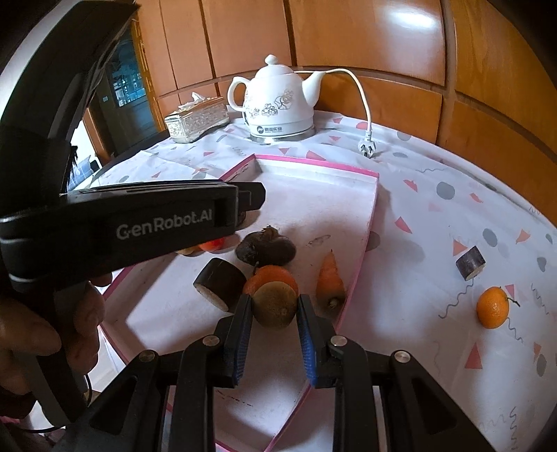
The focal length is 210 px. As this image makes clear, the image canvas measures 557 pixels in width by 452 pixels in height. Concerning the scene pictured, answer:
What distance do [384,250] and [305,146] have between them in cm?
23.8

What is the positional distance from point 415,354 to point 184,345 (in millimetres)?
183

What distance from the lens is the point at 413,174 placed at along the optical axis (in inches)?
10.69

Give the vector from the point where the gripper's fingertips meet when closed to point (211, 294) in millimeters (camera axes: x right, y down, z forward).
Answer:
(-46, 2, 19)

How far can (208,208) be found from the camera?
0.211 feet

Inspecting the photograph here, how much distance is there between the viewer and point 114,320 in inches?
6.36

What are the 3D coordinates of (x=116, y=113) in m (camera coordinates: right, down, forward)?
(-2.895, -2.372, 2.587)

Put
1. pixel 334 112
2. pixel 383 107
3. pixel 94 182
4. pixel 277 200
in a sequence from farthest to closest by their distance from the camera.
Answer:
pixel 94 182 > pixel 334 112 > pixel 383 107 > pixel 277 200

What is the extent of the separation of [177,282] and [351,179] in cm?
23.7

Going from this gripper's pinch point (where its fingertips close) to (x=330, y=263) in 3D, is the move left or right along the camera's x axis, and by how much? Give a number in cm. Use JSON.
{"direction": "right", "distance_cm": 4.7}

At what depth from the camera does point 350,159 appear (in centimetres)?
29.0

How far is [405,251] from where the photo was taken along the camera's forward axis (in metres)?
0.190

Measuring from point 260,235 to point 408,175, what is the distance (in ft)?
0.841

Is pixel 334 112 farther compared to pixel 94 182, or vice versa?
pixel 94 182

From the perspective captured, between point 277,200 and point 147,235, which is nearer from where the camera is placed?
point 147,235

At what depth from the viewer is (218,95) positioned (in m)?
0.686

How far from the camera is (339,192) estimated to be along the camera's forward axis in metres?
0.258

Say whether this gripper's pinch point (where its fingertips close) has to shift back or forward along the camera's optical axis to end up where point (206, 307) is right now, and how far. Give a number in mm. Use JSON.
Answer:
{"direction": "forward", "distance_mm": 41}

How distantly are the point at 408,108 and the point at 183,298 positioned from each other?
20.17 inches

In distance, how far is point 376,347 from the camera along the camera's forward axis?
0.432 ft

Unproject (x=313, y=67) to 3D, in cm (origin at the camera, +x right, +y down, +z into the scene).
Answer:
(10.1, -44.0, 39.7)

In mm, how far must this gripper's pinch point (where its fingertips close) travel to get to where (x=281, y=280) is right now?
14

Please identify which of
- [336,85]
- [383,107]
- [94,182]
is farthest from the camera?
[94,182]

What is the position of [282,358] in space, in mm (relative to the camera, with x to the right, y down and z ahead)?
(6, 82, 135)

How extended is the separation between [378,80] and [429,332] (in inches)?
18.53

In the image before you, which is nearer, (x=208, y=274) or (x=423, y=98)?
(x=208, y=274)

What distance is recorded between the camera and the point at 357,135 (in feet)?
1.319
